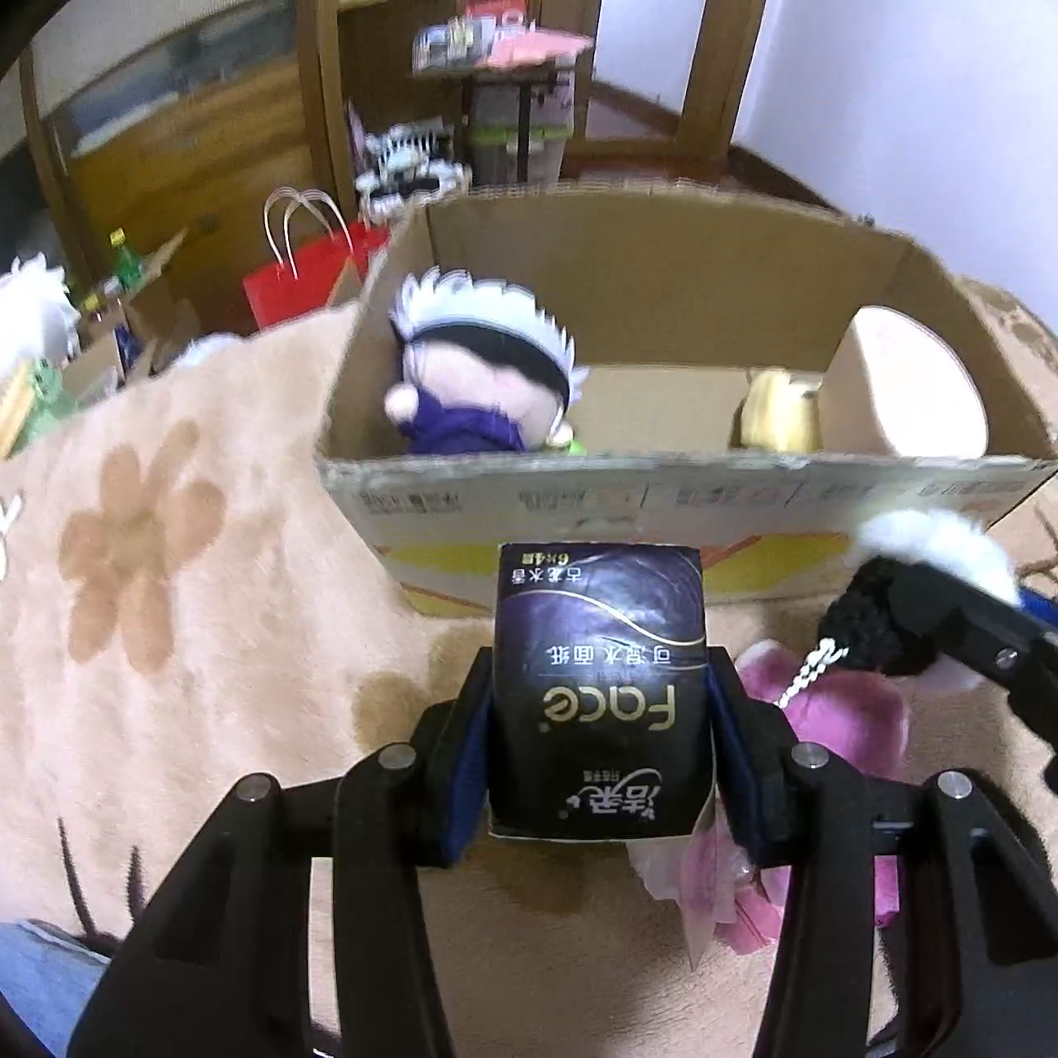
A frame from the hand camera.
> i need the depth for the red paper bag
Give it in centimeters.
Close to 55.5 cm.
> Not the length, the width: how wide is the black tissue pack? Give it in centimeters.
Just about 4.3 cm.
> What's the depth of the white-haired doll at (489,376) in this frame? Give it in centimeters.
It's about 16.1 cm away.
